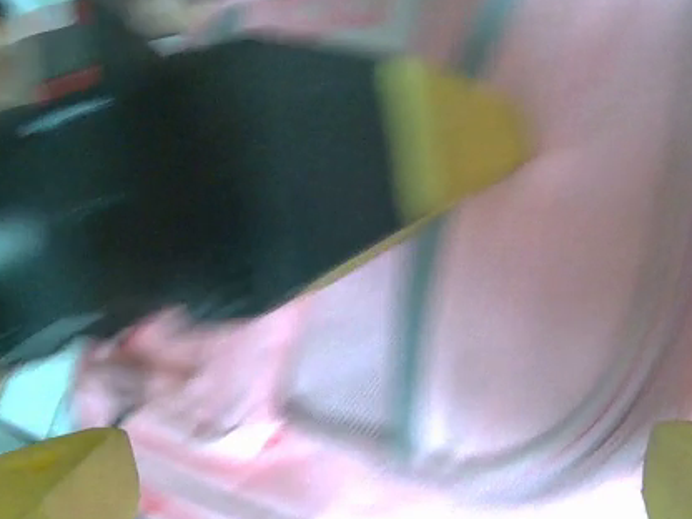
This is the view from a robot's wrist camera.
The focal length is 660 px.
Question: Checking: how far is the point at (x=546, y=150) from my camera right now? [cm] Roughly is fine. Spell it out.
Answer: sixteen centimetres

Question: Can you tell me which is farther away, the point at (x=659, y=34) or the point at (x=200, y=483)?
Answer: the point at (x=200, y=483)

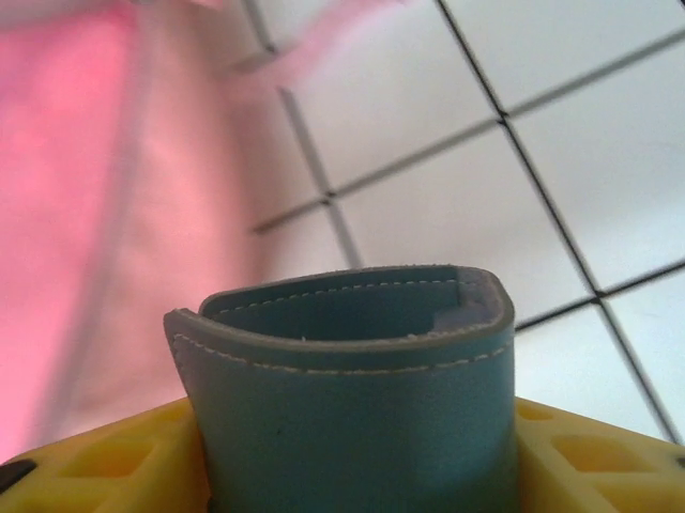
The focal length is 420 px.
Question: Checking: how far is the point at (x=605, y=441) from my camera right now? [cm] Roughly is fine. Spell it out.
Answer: seven centimetres

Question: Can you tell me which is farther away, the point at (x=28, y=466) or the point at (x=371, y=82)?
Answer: the point at (x=371, y=82)

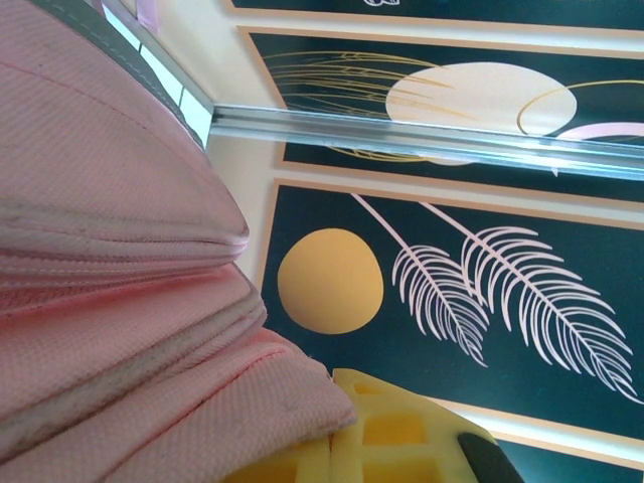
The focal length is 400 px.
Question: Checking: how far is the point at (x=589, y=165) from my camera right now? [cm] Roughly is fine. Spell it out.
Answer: sixty-one centimetres

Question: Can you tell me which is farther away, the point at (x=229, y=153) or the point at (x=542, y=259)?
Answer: the point at (x=229, y=153)

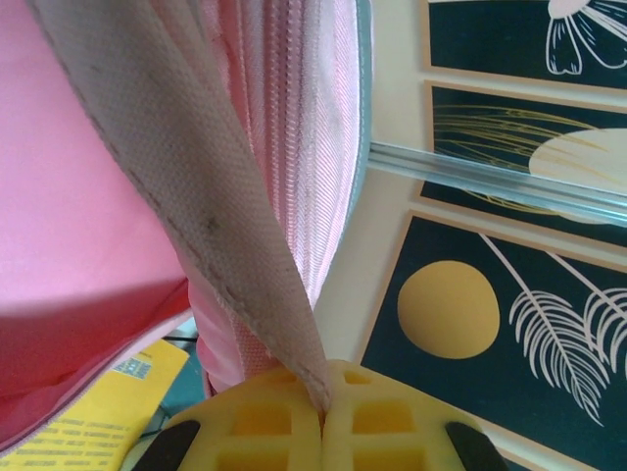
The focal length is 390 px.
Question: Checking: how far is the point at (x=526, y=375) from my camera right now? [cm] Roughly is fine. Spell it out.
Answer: sixty-four centimetres

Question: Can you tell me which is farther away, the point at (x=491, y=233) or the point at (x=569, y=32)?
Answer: the point at (x=491, y=233)

